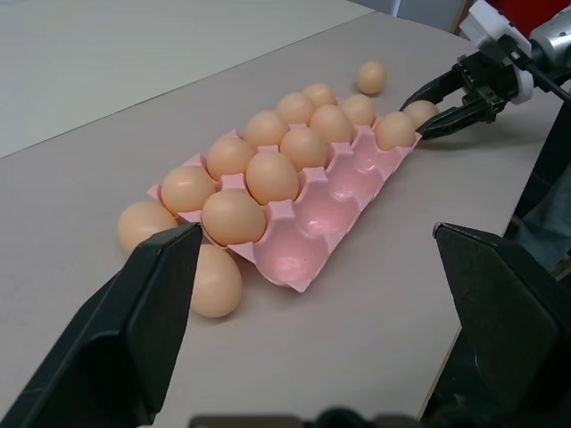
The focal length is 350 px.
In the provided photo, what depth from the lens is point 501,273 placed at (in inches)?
2.87

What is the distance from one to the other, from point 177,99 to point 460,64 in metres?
0.30

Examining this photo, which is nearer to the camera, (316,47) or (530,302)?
(530,302)

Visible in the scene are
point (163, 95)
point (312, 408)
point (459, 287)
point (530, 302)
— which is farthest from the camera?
point (163, 95)

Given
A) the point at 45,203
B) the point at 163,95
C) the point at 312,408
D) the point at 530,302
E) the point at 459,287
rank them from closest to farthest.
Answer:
the point at 530,302 < the point at 459,287 < the point at 312,408 < the point at 45,203 < the point at 163,95

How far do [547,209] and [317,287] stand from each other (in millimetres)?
973

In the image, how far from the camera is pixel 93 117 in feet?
1.15

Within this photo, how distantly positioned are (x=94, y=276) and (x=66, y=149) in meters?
0.15

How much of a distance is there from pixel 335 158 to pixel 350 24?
0.47m

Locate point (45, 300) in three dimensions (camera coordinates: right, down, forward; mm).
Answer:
(-151, 53, 217)

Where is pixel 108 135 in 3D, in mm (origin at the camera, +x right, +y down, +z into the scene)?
(-170, -77, 334)

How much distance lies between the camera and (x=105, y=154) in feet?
1.03

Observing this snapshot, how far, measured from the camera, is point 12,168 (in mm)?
293

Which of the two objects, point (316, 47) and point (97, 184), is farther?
point (316, 47)

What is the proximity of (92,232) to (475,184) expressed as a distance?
1.107ft

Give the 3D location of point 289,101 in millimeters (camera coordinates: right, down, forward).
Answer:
(3, -108, 331)

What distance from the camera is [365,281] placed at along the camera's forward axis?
24.9 centimetres

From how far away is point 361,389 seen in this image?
19.5 cm

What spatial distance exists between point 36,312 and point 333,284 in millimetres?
188

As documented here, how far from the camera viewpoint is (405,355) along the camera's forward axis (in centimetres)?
21.1

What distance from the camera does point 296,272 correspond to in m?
0.24

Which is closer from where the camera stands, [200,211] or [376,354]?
[376,354]

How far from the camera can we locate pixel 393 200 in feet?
1.03
